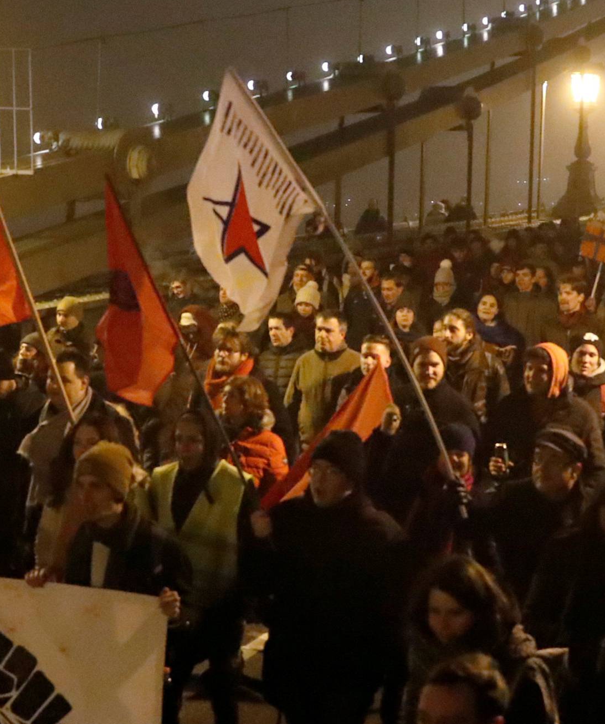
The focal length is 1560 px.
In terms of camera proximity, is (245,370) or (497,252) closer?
(245,370)

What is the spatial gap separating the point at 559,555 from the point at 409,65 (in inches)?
999

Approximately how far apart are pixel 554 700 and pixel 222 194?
90.7 inches

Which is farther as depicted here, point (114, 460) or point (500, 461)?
point (500, 461)

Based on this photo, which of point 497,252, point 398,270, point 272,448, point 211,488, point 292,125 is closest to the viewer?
point 211,488

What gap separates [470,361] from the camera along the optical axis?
8413 mm

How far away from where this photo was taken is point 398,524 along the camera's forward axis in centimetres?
561

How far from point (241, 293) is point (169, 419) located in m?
2.29

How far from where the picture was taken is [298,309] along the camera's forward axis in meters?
10.2

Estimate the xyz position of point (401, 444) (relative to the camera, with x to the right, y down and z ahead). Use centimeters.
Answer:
(41, 34, 655)

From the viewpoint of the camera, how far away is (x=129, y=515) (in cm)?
488

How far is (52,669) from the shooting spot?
451 cm

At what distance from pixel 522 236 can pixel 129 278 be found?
14.9 meters

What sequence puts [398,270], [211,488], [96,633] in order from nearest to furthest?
[96,633]
[211,488]
[398,270]

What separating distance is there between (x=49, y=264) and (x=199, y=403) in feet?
33.9

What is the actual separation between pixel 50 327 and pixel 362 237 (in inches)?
417

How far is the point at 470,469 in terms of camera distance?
625cm

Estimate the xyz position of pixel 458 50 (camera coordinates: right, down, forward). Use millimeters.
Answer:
(3199, -6369, 31727)

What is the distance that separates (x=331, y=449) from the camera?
489 centimetres

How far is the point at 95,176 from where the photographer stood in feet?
54.8

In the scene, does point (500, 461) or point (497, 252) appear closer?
point (500, 461)

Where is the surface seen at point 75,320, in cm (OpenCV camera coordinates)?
(-141, -26, 969)

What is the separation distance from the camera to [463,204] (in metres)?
29.8
